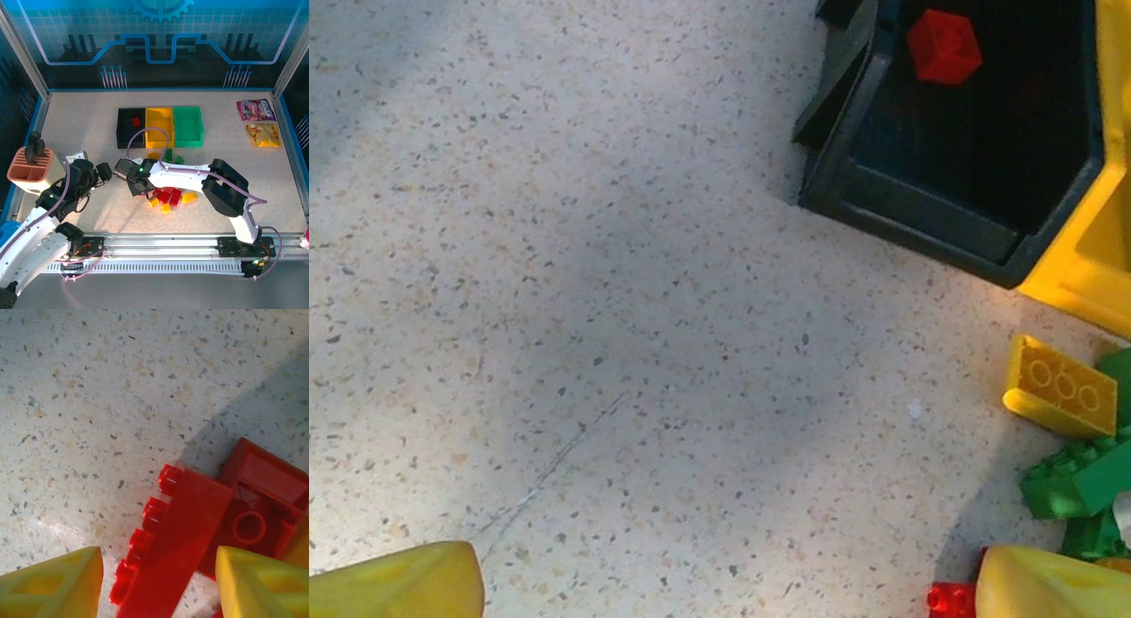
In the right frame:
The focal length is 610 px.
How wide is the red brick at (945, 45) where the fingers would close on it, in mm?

39

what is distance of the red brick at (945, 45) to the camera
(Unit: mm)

340

